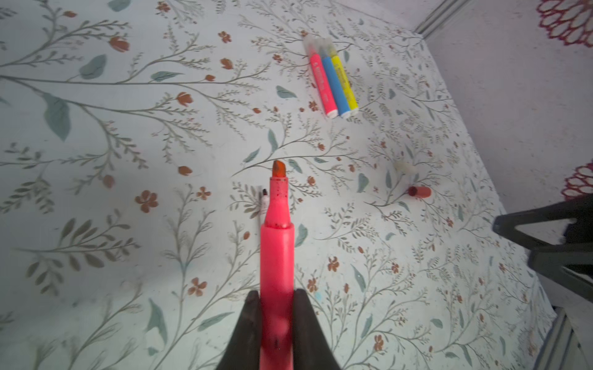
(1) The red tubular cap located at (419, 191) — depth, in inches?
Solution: 13.1 in
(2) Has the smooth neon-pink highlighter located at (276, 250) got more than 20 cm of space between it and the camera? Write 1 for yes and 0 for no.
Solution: 0
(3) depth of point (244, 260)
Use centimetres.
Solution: 19.6 cm
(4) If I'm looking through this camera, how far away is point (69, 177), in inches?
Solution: 6.2 in
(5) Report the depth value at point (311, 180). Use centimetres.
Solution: 25.9 cm
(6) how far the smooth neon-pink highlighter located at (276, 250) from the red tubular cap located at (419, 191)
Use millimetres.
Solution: 337 mm
